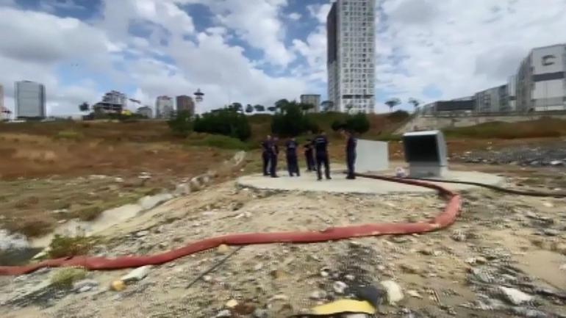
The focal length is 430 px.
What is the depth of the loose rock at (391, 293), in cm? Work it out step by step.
Edge pixels: (386, 280), (395, 303)
Actual size ≈ 23.9 cm
Size in the image = √((395 − 386)² + (303 − 280)²) = 25 px
Distance = focal length × actual size / size in the image = 430 × 23.9 / 25 = 411.1 cm
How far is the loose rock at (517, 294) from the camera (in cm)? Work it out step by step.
Edge pixels: (498, 286), (530, 301)
Actual size ≈ 31.6 cm
Size in the image = √((530 − 498)² + (301 − 286)²) = 35 px
Distance = focal length × actual size / size in the image = 430 × 31.6 / 35 = 388.2 cm
